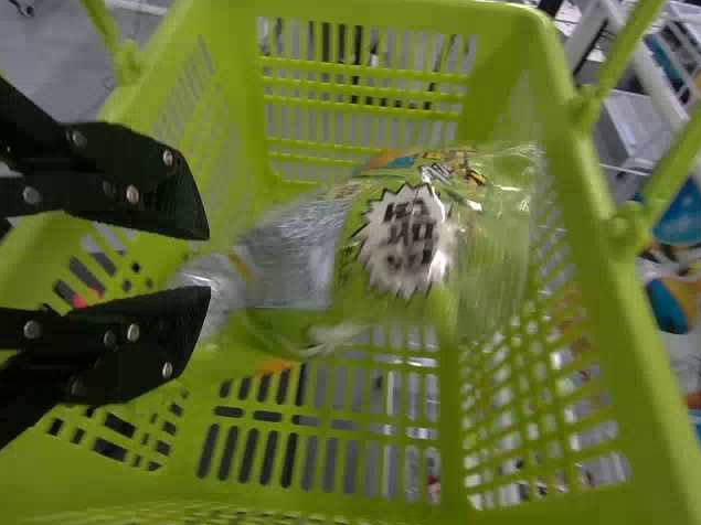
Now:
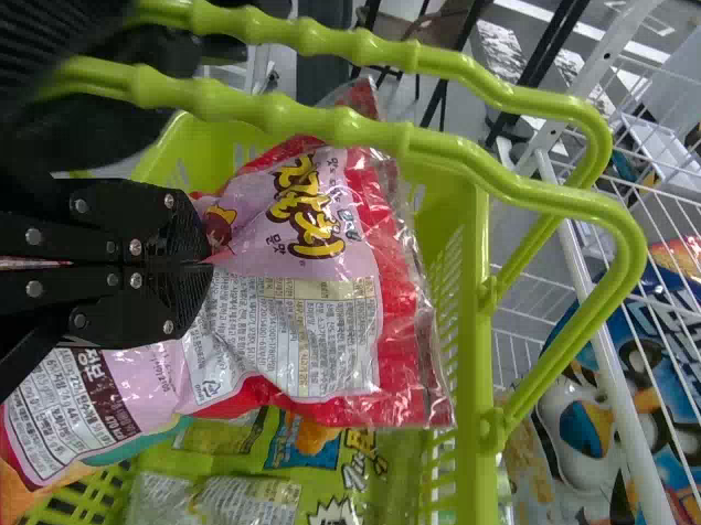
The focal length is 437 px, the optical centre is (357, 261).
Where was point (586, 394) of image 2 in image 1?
[666, 270]
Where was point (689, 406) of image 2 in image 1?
out of view
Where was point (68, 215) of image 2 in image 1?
on the gripper
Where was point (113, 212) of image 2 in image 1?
on the gripper
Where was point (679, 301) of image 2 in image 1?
out of view
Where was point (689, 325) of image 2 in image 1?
out of view
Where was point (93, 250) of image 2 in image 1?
on the gripper
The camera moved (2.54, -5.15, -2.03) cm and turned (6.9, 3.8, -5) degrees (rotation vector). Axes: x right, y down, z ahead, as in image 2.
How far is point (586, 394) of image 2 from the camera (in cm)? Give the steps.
Match in image 1: (666, 270)
Lens distortion: small
Corrected for the turn = (666, 270) rotated by (-6.9, -3.8, 5) degrees = (624, 346)
Parallax in y = 346 - 394 = -48 px
Pixels from centre = 346 - 261 = 85 px
Depth = (focal length * move down - pixels from centre * move ahead) / parallax = (437 * (-5.15) - 85 * (-2.03)) / (-48) = (-2250.55 - (-172.55)) / (-48) = -2078 / (-48) = 43.3 cm
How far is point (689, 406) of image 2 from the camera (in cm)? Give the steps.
Match in image 1: out of view, so can't triangulate
Depth by eye ~ 35.1 cm
